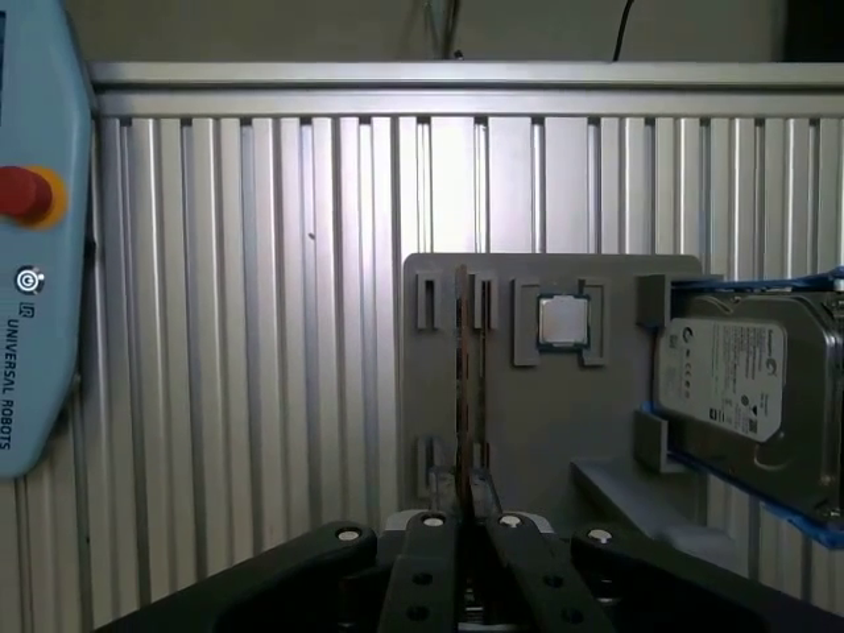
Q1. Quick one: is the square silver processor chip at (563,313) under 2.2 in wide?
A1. Yes.

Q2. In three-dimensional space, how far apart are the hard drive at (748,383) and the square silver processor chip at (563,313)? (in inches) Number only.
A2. 4.5

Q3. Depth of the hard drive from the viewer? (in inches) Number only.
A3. 10.2

